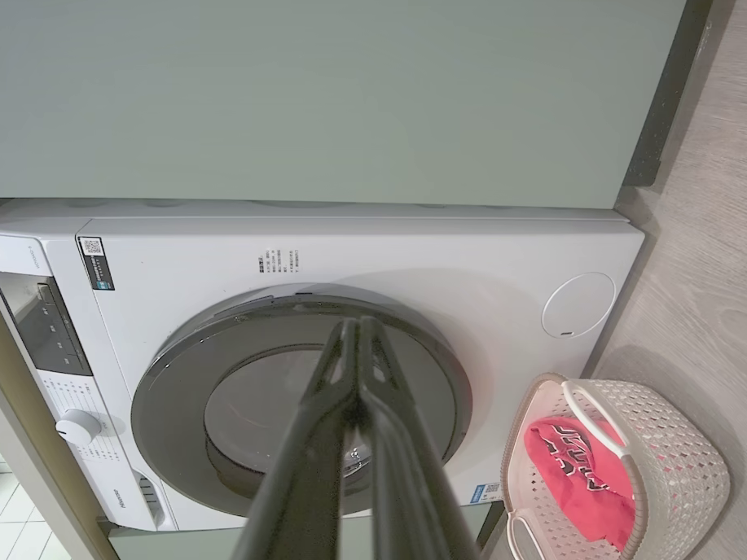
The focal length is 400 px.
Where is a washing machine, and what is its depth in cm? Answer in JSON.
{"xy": [177, 300], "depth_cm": 49.1}
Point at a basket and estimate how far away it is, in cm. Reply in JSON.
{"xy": [676, 469], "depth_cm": 42.4}
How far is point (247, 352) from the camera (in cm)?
52.5
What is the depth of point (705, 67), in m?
0.471
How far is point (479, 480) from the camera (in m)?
0.790
